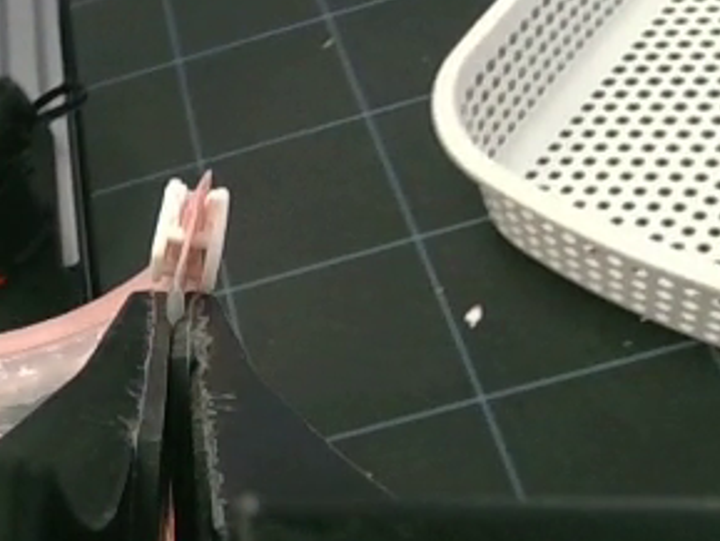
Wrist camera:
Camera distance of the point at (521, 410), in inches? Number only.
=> 19
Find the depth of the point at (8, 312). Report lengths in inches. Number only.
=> 21
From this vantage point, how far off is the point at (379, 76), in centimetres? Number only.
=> 63
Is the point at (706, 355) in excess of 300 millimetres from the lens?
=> Yes
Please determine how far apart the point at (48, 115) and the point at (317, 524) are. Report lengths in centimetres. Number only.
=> 55
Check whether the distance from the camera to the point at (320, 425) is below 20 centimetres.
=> Yes
